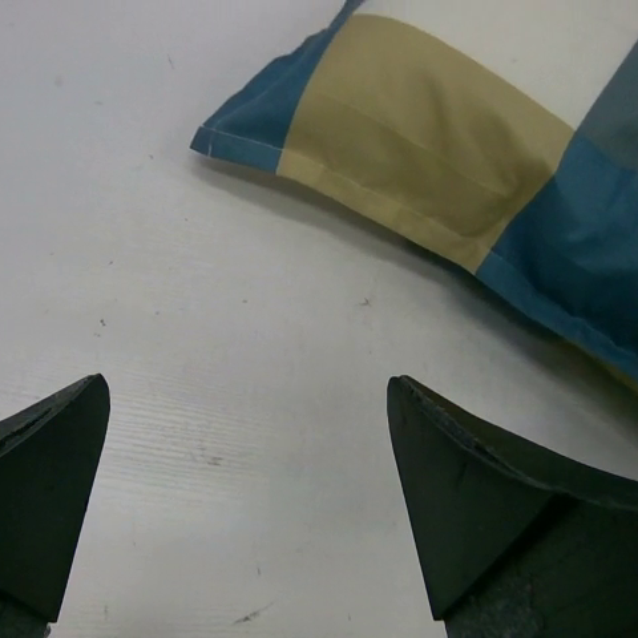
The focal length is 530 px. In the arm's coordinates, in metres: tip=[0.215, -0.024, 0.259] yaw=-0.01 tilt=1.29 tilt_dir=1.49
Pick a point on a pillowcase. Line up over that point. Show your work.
Pillowcase: at (469, 146)
Spot straight below the gripper: (185, 473)
Offset right in the picture ≈ 0.179 m
Offset up in the picture ≈ 0.218 m
Picture right, in the arm's axes = (cos(yaw), sin(yaw)) = (cos(-0.01), sin(-0.01)) = (1.000, -0.010)
Picture up, in the arm's axes = (-sin(yaw), cos(yaw)) = (0.010, 1.000)
Move = offset right * picture right + offset up * picture up = 0.179 * (1.000, -0.010) + 0.218 * (0.010, 1.000) = (0.181, 0.216) m
Target = tip + move = (0.215, -0.024) + (0.181, 0.216) = (0.396, 0.192) m
Length of the move = sqrt(0.181^2 + 0.216^2) = 0.282 m
Lined up already (within 0.02 m)? 0.282 >= 0.02, so no
